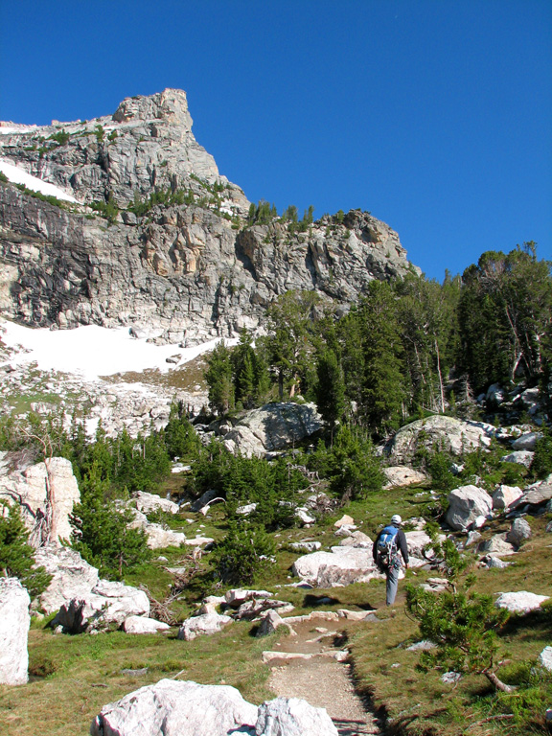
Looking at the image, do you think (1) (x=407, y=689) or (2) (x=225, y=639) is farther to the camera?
(2) (x=225, y=639)

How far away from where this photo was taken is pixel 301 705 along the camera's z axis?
4809mm

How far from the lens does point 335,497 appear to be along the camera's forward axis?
28.4 m

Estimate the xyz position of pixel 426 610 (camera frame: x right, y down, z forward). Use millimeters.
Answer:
(2000, 3219, 5555)

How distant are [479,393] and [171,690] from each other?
54790 millimetres

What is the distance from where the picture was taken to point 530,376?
48.7 metres

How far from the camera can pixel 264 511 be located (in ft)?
83.6

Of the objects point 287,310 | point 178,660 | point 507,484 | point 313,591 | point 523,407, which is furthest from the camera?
point 287,310

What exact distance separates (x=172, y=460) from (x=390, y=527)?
49.6m

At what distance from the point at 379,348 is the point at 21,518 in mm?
35054

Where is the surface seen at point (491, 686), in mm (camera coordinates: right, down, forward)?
(2993, 4433, 5832)

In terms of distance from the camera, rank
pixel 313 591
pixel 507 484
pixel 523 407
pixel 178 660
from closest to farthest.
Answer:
pixel 178 660
pixel 313 591
pixel 507 484
pixel 523 407

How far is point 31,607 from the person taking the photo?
15.2 metres

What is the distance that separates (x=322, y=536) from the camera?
2208 cm

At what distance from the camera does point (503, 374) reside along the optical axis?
51.3 metres

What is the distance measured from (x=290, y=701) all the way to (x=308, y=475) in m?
29.8

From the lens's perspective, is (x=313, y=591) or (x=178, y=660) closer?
(x=178, y=660)

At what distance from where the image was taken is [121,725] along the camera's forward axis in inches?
209

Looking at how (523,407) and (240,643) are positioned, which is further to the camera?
(523,407)

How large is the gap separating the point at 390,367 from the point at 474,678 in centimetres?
3901

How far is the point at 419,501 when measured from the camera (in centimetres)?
2625

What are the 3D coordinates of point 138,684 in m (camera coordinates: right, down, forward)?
(-2.70, 6.23, 8.24)

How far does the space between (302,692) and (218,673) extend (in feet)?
6.43
